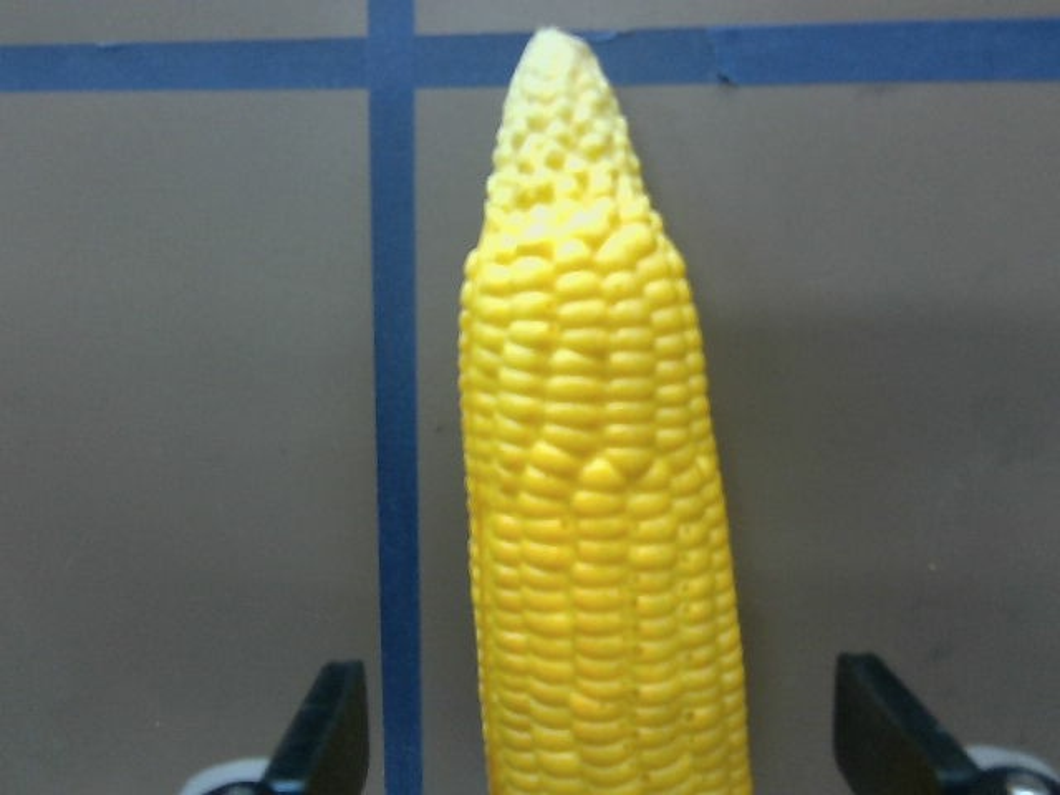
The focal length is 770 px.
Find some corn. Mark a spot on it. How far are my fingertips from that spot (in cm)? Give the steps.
Where the fingertips would meet: at (593, 675), depth ≈ 16.0 cm
Corn: at (605, 600), depth ≈ 11.8 cm
Forward = object depth − fingertip depth = 11.8 − 16.0 = -4.2 cm
Right of the fingertips ≈ -0.1 cm
Down from the fingertips ≈ -2.7 cm
Distance = √(forward² + right² + down²) = √((-4.2)² + (-0.1)² + (-2.7)²) = 5.0 cm
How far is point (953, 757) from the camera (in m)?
0.11
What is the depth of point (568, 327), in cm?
11.5
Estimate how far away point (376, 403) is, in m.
0.17
